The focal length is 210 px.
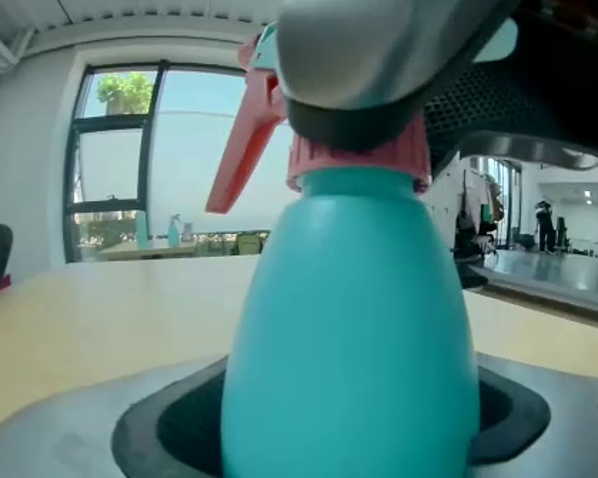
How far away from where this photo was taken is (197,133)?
2.223 metres

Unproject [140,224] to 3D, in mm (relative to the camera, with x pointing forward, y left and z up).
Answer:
(1256, 1002, 96)

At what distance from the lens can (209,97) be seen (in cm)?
220.7

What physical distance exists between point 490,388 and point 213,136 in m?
2.737

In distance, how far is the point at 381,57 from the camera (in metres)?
0.085

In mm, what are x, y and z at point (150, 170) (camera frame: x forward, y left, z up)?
(2092, 1582, 719)

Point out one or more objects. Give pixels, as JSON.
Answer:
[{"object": "pink collar", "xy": [360, 157]}, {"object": "pink trigger", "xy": [243, 154]}]

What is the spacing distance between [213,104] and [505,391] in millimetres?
2908

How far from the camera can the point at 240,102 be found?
230.7 centimetres

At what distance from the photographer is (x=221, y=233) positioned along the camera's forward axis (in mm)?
2408

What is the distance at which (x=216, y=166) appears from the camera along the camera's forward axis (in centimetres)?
232.4

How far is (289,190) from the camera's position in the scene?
8.451 feet

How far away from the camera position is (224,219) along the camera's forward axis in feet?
7.896

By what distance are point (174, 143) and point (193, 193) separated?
1.929 feet
